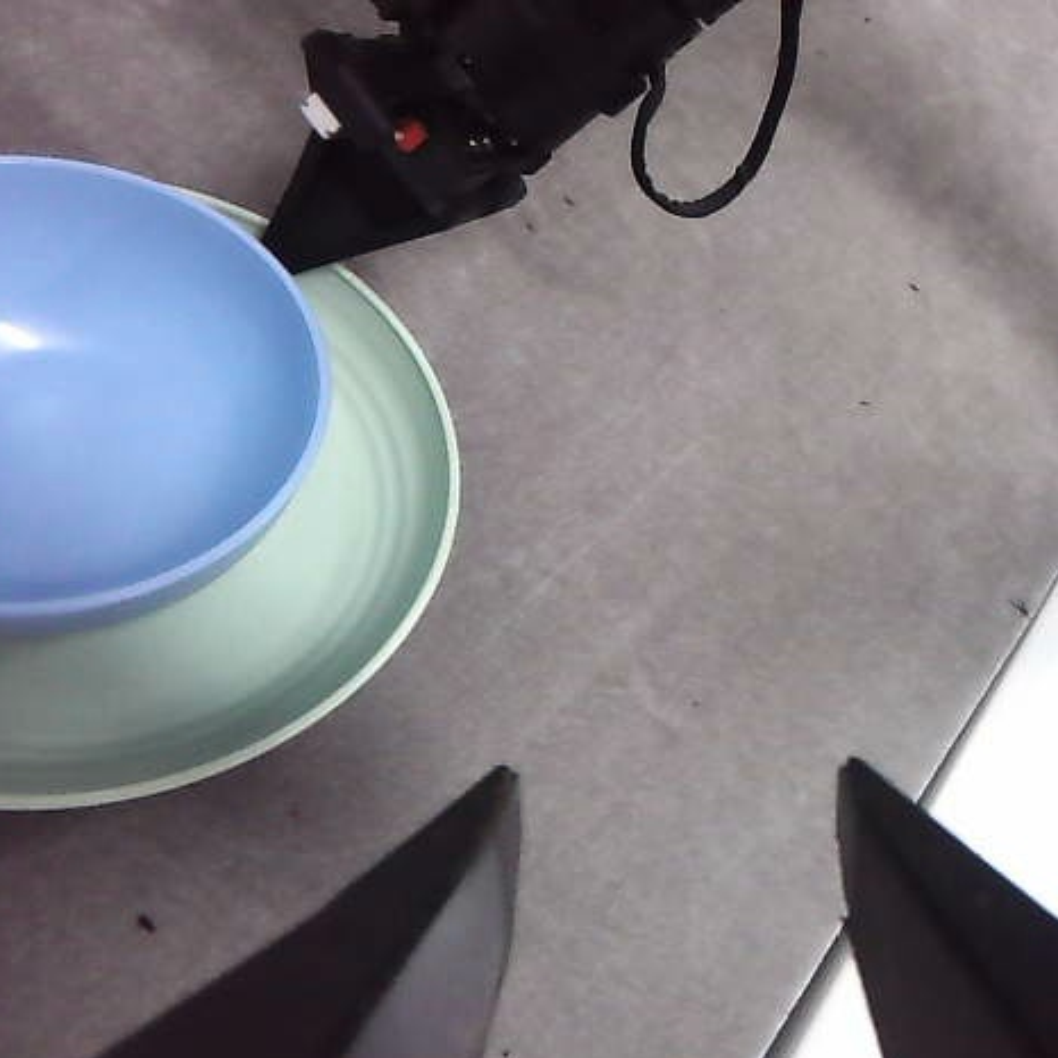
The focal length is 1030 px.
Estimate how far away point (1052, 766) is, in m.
0.39
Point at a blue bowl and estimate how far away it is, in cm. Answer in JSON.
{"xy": [132, 364], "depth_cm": 29.2}
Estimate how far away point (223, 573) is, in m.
0.30
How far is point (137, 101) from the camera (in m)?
0.37
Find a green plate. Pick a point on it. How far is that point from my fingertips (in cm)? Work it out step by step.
Where the fingertips would meet: pixel (690, 794), depth ≈ 12.3 cm
Green plate: pixel (157, 702), depth ≈ 28.5 cm
Forward = object depth - fingertip depth = 28.5 - 12.3 = 16.2 cm
Right of the fingertips ≈ -14.5 cm
Down from the fingertips ≈ 1.3 cm
Total distance = sqrt(forward^2 + right^2 + down^2) = sqrt(16.2^2 + (-14.5)^2 + 1.3^2) = 21.8 cm
